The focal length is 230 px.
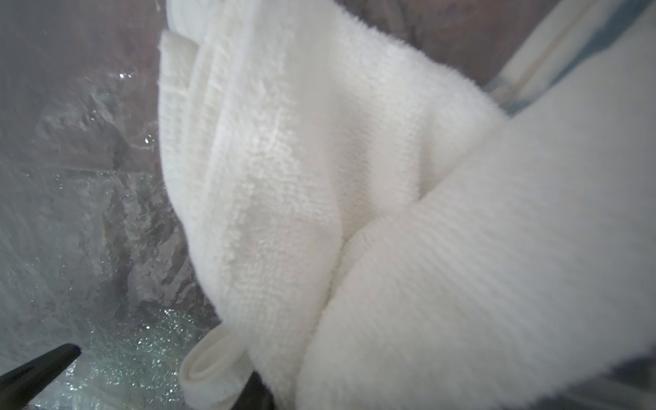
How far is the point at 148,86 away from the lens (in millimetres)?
126

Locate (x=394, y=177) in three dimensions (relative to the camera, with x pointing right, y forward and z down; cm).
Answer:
(2.4, 7.6, -0.9)

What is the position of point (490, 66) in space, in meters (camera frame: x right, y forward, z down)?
(0.059, 0.080, -0.045)

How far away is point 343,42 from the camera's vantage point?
0.07m

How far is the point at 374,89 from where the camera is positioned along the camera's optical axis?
74 mm

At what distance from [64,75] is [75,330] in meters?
0.17

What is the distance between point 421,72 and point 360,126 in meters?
0.02

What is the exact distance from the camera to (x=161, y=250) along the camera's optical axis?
0.14 metres

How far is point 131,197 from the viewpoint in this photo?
0.14 m

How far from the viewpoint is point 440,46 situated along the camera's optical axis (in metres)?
0.08

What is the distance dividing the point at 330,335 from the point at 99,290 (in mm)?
191

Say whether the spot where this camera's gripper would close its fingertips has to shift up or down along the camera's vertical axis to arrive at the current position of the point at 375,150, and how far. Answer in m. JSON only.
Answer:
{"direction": "up", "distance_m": 0.068}

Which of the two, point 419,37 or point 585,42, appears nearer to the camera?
point 585,42

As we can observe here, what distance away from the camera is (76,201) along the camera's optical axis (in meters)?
0.15

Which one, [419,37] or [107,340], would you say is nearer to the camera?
[419,37]

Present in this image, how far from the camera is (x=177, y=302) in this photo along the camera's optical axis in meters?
0.15

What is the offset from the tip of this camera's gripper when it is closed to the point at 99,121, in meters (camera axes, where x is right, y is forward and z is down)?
(-0.135, 0.043, -0.098)

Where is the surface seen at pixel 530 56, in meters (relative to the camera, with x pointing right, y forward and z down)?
(0.061, 0.068, -0.041)

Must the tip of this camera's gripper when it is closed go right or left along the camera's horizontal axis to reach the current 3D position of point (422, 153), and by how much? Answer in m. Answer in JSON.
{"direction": "right", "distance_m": 0.032}

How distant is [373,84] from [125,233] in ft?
0.56

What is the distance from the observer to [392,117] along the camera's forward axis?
0.244 ft

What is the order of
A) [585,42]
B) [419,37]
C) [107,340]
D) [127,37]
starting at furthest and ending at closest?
[107,340] > [127,37] > [419,37] > [585,42]

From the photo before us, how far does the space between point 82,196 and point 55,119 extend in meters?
0.05

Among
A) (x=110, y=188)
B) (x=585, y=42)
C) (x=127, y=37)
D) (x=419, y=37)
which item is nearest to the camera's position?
(x=585, y=42)

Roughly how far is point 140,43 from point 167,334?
0.543 feet

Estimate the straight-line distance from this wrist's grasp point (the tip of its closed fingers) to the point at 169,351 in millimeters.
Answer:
129

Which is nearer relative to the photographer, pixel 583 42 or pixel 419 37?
pixel 583 42
